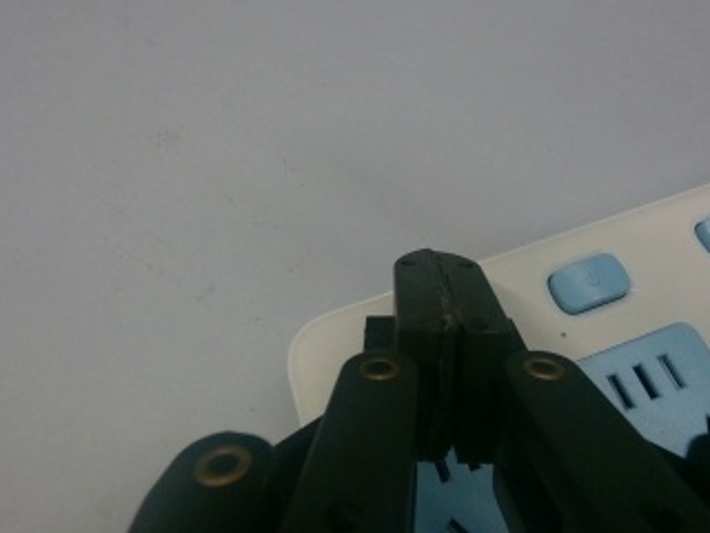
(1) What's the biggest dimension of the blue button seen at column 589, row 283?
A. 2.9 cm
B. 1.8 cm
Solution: B
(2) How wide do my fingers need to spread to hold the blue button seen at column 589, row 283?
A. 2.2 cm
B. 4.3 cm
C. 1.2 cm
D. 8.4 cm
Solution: C
